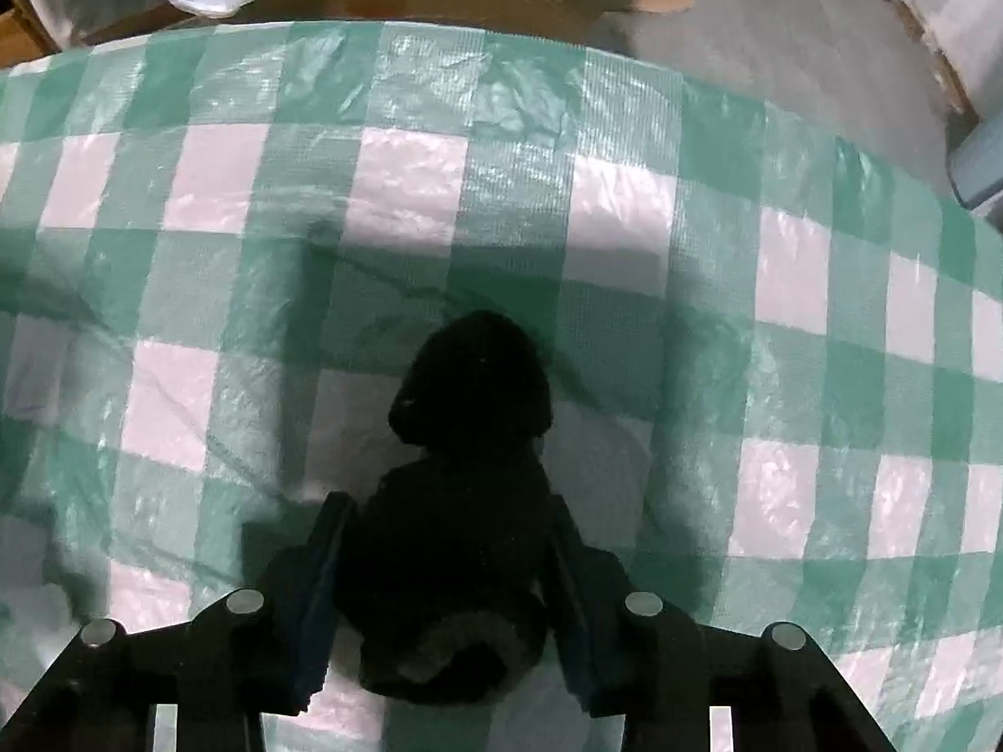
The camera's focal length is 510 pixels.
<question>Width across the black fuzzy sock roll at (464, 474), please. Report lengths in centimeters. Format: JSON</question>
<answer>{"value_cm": 3.9}</answer>
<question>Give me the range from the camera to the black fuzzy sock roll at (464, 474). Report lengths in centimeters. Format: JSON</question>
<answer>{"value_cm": 10.1}</answer>
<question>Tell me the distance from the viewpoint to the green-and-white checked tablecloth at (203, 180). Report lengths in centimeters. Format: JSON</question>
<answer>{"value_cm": 13.1}</answer>
